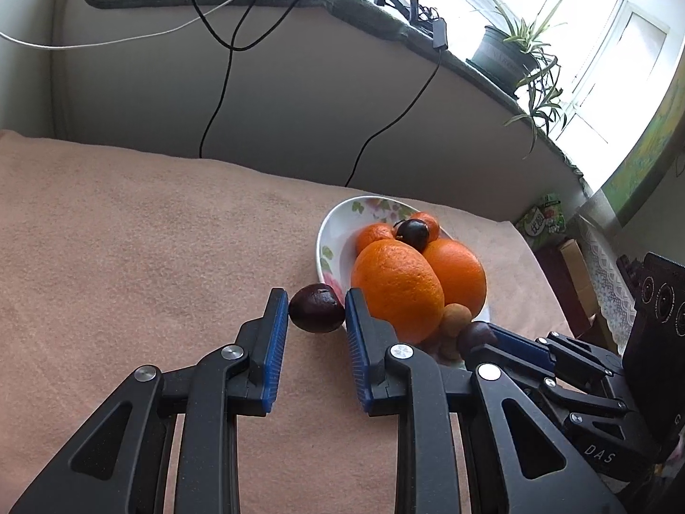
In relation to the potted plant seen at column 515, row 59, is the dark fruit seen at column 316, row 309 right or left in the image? Left
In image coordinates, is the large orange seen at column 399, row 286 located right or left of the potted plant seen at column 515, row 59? Left
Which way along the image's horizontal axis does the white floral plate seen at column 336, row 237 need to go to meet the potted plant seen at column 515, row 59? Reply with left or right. Right
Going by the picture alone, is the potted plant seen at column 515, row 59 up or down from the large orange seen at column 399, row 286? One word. Up
